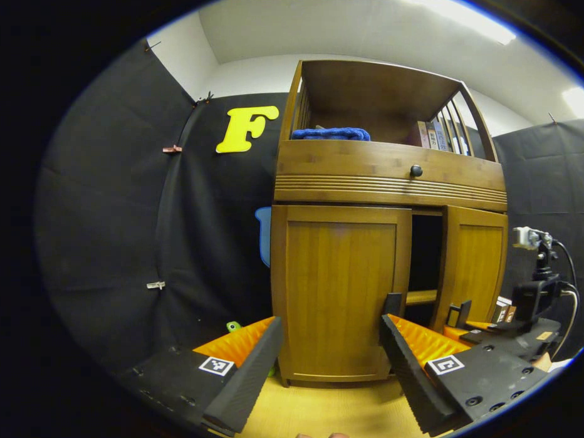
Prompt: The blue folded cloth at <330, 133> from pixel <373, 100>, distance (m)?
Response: 0.445 m

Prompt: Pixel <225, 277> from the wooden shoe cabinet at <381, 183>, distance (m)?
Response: 0.797 m

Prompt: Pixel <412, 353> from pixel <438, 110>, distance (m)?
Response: 0.965 m

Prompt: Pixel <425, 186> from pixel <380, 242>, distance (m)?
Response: 0.164 m

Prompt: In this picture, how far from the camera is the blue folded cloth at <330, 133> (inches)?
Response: Close to 17.2 in.

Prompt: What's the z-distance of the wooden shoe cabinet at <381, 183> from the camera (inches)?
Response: I'd say 14.1 in.

